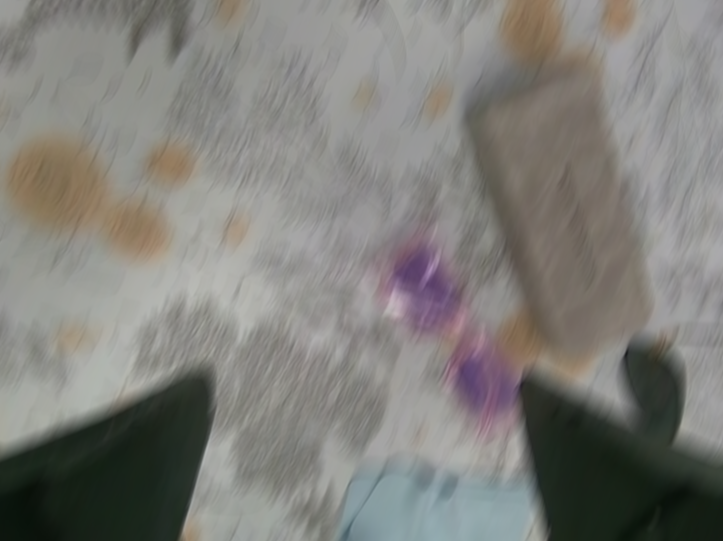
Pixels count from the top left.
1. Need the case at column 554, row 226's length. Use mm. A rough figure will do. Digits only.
159
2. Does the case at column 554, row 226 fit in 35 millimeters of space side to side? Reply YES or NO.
NO.
